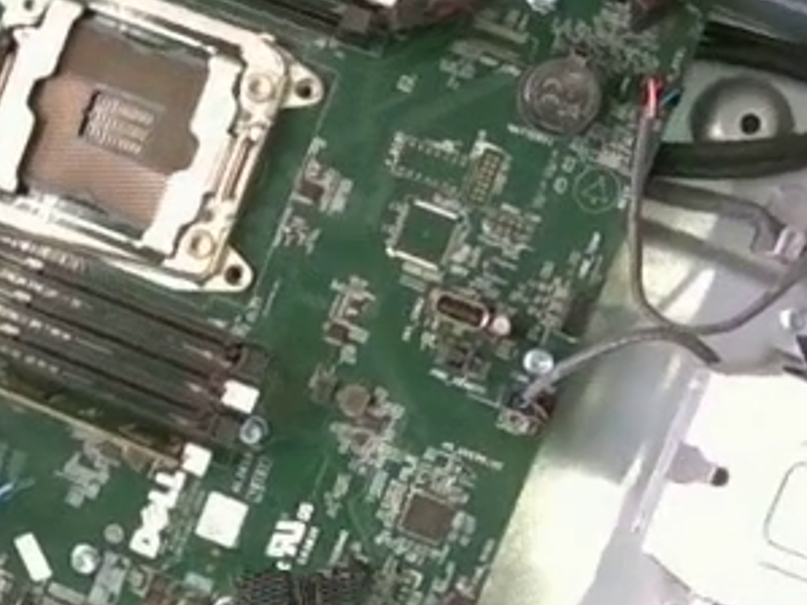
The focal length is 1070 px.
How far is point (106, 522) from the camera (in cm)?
31.0
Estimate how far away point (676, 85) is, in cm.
27.9
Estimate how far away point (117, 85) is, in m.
0.305
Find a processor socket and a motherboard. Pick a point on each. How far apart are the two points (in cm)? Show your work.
Processor socket: at (122, 112), depth ~ 30.5 cm
Motherboard: at (68, 282), depth ~ 30.4 cm
Difference in the image plane ~ 5.1 cm
Depth difference = 30.5 - 30.4 = 0.1 cm
Total distance = sqrt(difference in the image plane**2 + depth difference**2) = sqrt(5.1**2 + 0.1**2) = 5.1 cm
